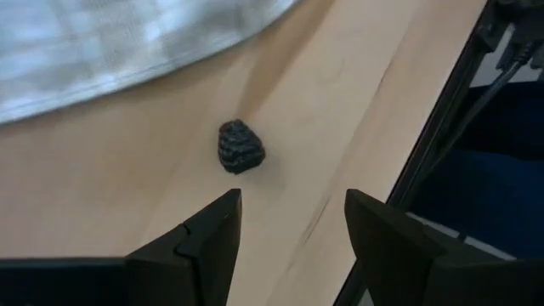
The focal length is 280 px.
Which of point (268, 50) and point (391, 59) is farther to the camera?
point (391, 59)

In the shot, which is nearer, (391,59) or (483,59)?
(391,59)

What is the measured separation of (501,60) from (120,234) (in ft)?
0.860

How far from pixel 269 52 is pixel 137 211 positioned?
0.357 feet

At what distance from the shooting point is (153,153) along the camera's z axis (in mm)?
138

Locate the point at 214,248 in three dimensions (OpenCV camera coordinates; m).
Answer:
(-0.015, 0.024, 0.069)

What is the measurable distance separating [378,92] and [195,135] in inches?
4.68

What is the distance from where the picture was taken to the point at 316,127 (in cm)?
16.8

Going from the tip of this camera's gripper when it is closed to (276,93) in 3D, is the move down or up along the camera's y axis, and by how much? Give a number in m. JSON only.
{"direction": "up", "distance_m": 0.054}

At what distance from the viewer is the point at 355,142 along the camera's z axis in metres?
0.180

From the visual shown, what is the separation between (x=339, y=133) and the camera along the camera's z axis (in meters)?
0.174

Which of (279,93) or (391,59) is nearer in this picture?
(279,93)

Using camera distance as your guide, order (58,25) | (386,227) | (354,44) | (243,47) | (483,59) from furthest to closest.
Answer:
(483,59), (354,44), (243,47), (58,25), (386,227)

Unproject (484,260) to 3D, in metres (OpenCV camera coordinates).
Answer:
(0.043, 0.021, 0.056)

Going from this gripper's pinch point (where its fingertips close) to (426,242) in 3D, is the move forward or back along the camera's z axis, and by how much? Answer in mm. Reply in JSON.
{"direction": "back", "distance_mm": 45}

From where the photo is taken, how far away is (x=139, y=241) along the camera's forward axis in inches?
5.64

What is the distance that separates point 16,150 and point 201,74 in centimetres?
8.7

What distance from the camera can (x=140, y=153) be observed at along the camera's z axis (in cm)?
13.6

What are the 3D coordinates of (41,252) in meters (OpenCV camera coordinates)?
(-0.110, 0.045, 0.128)

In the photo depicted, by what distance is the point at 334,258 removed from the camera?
191 millimetres

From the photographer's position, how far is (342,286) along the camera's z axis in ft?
0.654

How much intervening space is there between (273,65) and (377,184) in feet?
0.359

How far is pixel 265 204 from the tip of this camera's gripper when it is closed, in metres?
0.058

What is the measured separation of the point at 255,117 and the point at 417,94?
4.68 inches

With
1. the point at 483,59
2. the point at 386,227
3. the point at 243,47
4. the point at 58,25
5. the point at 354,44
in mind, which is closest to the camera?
the point at 386,227

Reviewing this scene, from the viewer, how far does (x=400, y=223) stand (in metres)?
0.076

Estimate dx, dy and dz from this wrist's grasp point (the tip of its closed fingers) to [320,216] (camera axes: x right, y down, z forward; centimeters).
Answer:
(2.1, 2.1, 7.1)
